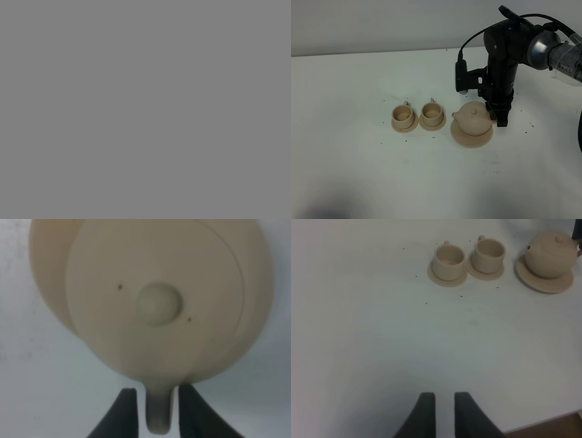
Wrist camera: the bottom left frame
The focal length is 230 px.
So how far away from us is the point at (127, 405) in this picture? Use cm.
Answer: 9.3 centimetres.
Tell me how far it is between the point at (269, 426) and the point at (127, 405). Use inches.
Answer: 5.6 inches.
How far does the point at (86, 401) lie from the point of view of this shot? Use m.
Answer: 0.179 metres.
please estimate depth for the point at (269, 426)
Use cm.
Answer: 17.8 centimetres.
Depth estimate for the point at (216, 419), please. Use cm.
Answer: 8.1 centimetres.
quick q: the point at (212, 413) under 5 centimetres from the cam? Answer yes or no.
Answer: No.
